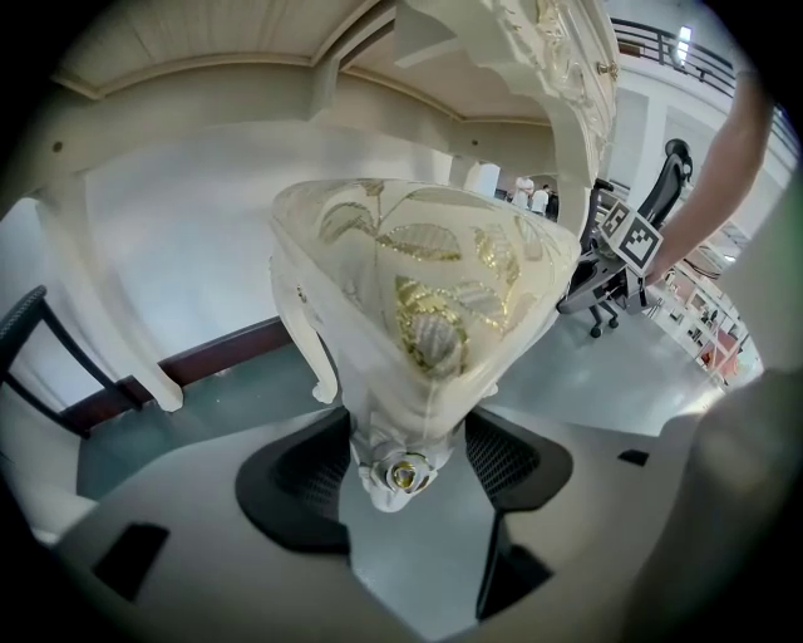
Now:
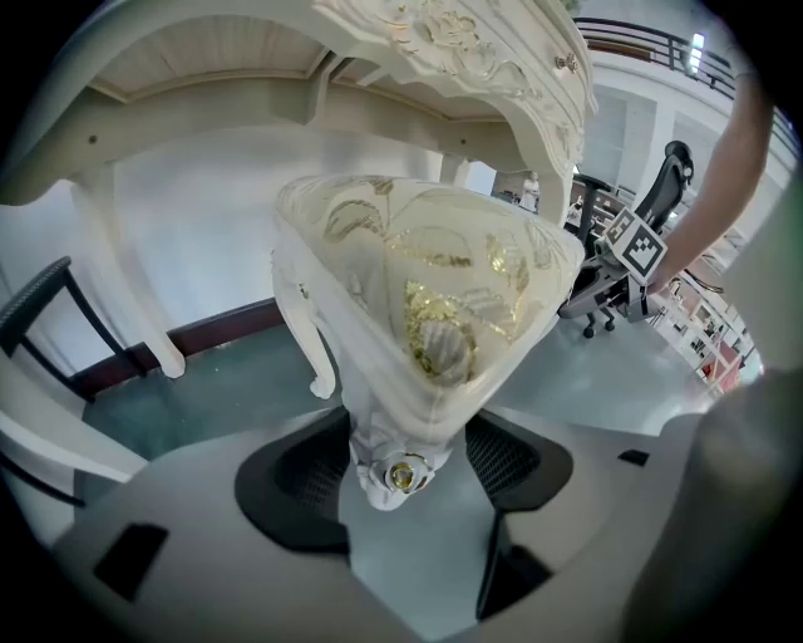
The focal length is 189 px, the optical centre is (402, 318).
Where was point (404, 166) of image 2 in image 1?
[411, 169]
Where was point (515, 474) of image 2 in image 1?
on the gripper
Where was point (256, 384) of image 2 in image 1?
[264, 416]
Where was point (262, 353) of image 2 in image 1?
[267, 379]
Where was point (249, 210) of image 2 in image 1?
[243, 221]
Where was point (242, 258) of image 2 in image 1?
[238, 275]
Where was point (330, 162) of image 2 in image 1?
[334, 165]
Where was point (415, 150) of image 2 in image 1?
[424, 151]
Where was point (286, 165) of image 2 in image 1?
[285, 168]
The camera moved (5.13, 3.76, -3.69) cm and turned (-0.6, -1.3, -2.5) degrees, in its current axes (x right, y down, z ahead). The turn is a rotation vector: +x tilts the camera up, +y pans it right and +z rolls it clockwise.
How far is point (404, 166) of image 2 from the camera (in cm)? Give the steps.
Same point in image 1: (411, 169)
Lens distortion: too large to triangulate
Depth by eye ≈ 50.6 cm
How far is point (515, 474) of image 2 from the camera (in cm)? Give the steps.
Same point in image 1: it moves with the camera, so can't triangulate
Depth by eye ≈ 5.0 cm
